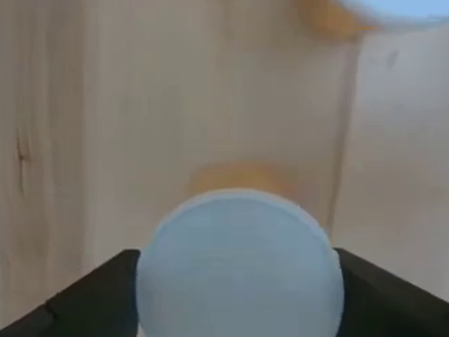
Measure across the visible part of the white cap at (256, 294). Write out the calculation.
True span ~ 4.4 cm
Edge pixels: (138, 270), (340, 311)
Apparent span = sqrt((340 - 138)**2 + (311 - 270)**2) = 206 px
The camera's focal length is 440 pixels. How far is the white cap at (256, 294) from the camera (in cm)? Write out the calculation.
Depth = focal length * true span / apparent span = 440 * 4.4 / 206 = 9.4 cm
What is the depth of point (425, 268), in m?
0.162
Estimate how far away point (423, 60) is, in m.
0.146
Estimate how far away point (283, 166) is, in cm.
16.0
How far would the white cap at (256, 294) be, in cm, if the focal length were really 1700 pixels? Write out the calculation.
Depth = focal length * true span / apparent span = 1700 * 4.4 / 206 = 36.3 cm
